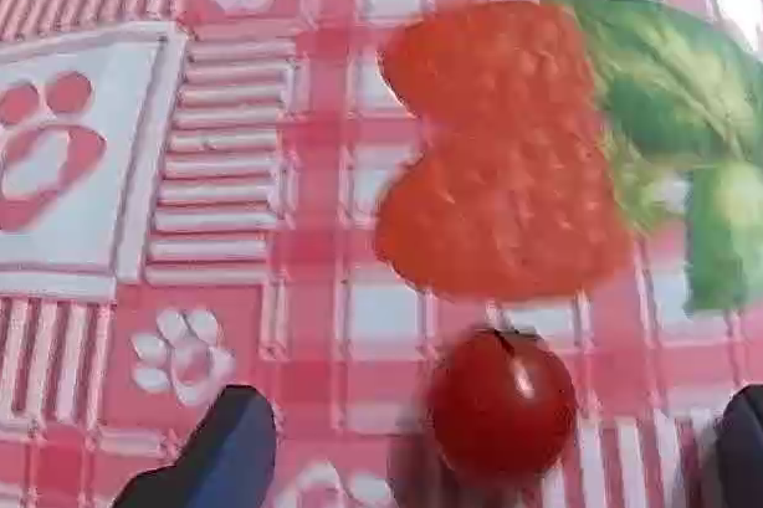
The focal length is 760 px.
Q1. For my lab report, what is the width of the red cherry tomato at (497, 400), in cm? Return JSON.
A1. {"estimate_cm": 2.2}

